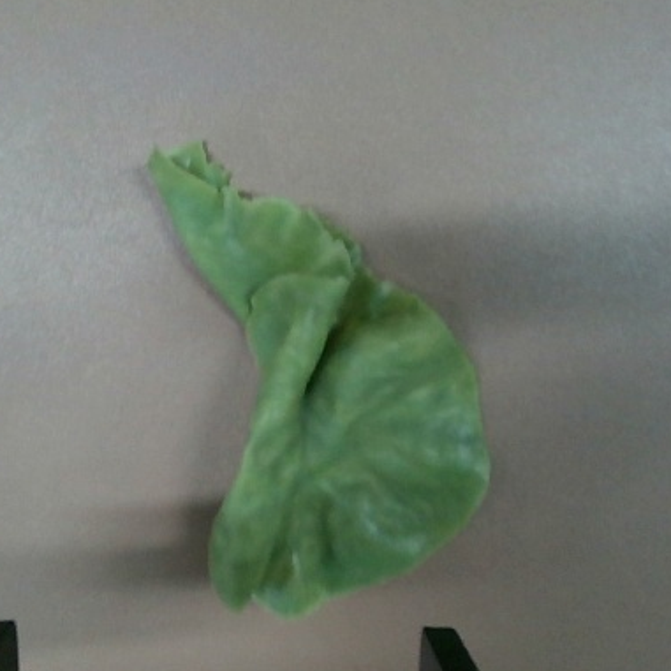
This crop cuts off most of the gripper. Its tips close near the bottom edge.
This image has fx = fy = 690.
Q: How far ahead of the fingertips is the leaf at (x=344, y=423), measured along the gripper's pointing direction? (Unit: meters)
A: 0.049 m
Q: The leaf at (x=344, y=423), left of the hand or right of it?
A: right
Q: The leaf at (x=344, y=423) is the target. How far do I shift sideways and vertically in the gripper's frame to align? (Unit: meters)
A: right 0.035 m / up 0.052 m
